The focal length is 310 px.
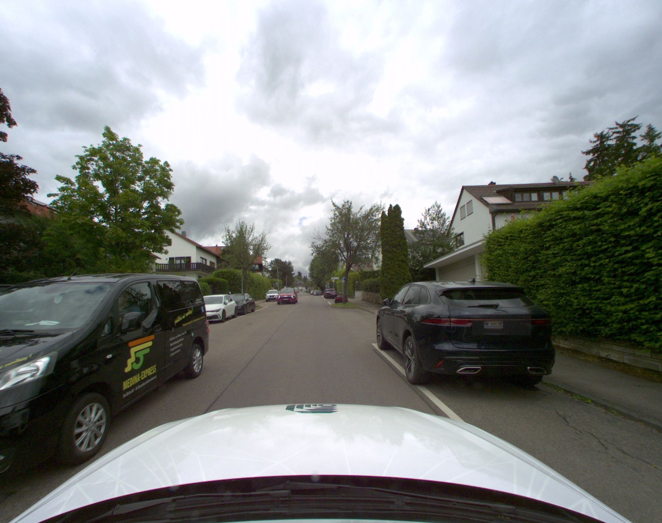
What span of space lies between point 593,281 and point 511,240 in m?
2.41

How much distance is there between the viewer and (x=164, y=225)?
1667 centimetres

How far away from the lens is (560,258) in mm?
6443

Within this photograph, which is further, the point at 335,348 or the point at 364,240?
the point at 364,240

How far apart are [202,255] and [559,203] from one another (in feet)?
148

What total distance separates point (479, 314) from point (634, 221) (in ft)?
9.98

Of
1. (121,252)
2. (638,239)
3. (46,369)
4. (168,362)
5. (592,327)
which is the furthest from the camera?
(121,252)

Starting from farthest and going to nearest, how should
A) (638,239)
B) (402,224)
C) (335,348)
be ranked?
1. (402,224)
2. (335,348)
3. (638,239)

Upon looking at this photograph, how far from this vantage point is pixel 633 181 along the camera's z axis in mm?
5193

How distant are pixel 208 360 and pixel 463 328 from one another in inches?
185

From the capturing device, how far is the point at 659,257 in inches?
185

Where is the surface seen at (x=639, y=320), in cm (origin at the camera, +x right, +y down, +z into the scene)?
(471, 91, 512)

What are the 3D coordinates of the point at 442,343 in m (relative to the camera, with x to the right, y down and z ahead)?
(1.51, 1.12, 4.33)

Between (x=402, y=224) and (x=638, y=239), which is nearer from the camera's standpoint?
(x=638, y=239)

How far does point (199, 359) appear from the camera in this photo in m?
5.72

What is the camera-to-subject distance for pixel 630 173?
5182 mm

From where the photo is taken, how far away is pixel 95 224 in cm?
1380

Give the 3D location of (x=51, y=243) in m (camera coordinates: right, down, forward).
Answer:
(-15.04, -0.96, 15.67)

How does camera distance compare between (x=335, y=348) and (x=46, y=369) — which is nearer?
(x=46, y=369)

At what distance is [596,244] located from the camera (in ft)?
18.8

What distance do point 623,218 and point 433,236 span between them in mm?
19203

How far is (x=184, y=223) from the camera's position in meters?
18.2

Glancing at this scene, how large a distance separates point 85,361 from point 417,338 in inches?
166
